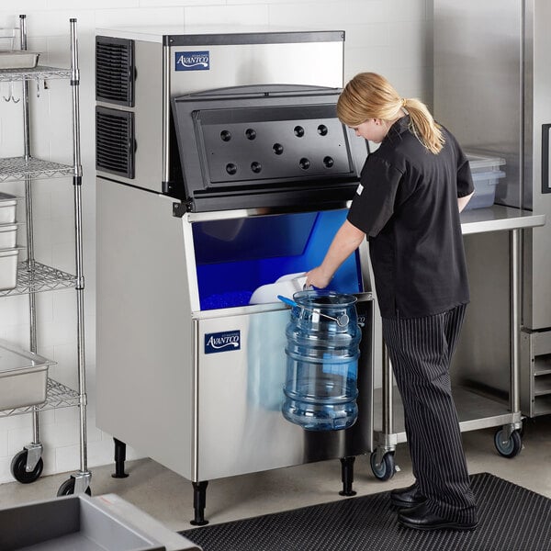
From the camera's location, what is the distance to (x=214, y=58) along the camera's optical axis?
234 inches

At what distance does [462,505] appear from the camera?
19.8ft

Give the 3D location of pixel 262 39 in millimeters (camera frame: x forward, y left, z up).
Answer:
(6077, 47, 842)

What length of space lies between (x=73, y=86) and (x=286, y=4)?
1.39 meters

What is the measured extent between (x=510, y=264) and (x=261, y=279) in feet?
3.93

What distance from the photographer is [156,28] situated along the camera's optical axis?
6.74 m

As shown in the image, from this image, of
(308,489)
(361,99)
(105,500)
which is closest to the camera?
(105,500)

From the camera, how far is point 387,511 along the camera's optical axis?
6.33 metres

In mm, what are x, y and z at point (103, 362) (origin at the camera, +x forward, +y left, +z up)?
(6808, 687, -346)

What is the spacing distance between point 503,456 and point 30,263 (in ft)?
7.17

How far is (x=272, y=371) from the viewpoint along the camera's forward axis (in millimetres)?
6117

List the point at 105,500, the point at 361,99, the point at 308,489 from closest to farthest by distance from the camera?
the point at 105,500 < the point at 361,99 < the point at 308,489

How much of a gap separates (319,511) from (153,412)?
0.72 m

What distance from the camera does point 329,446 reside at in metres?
6.38

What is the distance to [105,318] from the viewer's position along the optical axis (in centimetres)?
671

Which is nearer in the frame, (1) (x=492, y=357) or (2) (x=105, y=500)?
(2) (x=105, y=500)

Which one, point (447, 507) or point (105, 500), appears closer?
point (105, 500)

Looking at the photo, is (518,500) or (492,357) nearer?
(518,500)

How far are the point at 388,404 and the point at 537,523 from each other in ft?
2.96

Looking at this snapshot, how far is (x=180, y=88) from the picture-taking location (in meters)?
5.86

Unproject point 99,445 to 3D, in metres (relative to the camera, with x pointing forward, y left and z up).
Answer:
(7.23, 0.74, -0.72)

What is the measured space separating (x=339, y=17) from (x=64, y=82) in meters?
1.41

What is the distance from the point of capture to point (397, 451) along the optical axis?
24.3ft
